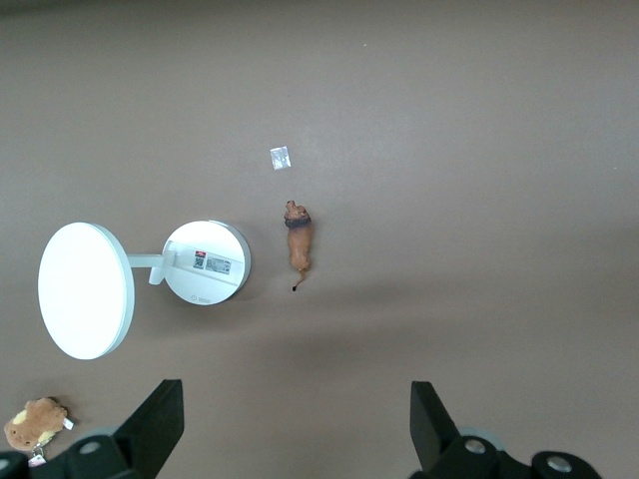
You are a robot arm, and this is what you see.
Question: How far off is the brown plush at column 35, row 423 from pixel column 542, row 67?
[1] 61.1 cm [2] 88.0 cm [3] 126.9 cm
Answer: 2

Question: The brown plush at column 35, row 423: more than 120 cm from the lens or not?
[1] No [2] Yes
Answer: 1

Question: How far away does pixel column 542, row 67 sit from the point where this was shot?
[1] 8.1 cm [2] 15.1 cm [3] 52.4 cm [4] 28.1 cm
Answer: 3

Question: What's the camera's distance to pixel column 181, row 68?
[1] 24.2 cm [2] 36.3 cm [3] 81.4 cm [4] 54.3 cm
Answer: 4

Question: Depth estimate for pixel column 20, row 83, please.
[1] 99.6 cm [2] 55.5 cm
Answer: 2

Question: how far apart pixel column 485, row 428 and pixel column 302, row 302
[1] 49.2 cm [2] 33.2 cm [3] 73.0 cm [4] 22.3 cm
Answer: 2

